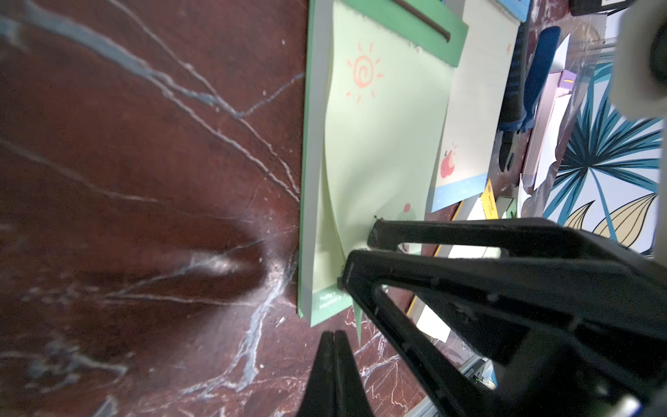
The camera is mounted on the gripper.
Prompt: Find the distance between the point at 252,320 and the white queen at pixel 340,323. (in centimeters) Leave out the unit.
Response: Not visible

